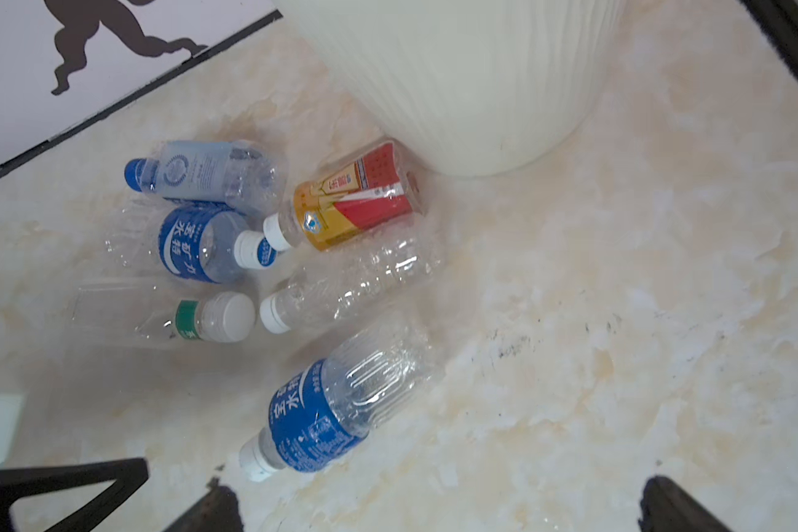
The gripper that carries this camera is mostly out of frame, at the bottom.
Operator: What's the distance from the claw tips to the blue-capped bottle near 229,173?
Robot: 34.6 cm.
